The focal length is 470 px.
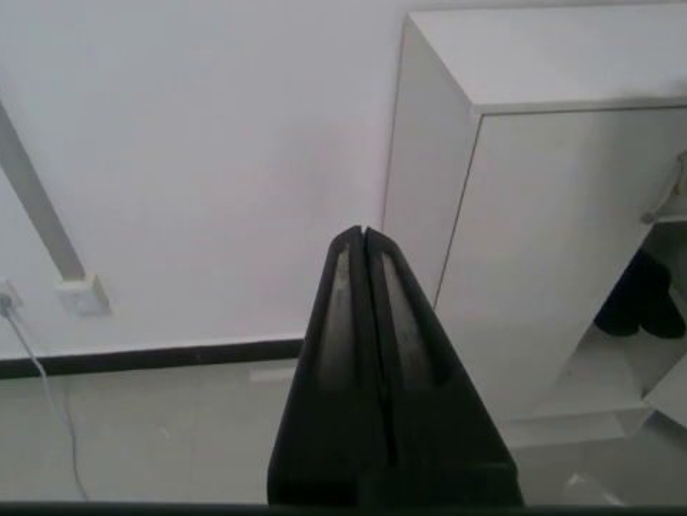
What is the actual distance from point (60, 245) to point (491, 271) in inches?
29.15

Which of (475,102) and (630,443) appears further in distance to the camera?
(630,443)

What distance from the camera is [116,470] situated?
3.118 ft

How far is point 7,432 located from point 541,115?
3.922 feet

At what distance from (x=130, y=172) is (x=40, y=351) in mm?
551

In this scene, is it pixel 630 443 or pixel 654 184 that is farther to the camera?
pixel 630 443

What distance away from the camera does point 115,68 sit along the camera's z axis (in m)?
0.65

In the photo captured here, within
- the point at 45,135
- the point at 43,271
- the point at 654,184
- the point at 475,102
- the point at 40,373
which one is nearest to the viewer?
the point at 475,102

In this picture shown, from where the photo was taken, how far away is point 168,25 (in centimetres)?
62.5

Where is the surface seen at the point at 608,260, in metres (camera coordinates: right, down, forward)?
(0.353, 0.003, 0.628)

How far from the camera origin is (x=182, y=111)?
705mm

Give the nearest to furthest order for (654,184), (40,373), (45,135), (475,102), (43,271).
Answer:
(475,102) < (654,184) < (45,135) < (43,271) < (40,373)

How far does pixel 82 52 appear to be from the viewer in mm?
629

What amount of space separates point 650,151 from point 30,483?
1219mm

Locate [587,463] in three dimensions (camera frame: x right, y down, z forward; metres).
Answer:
(0.553, 0.467, 1.057)

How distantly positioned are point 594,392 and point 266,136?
0.86 meters

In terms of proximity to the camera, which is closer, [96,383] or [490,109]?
[490,109]

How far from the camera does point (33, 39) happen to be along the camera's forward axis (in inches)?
24.01

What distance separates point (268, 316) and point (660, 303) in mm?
762

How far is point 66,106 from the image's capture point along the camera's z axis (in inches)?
26.52

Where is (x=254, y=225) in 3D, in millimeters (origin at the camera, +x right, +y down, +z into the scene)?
(-171, -61, 868)

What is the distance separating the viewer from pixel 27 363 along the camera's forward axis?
102.9 centimetres

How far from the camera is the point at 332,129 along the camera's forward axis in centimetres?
76.2
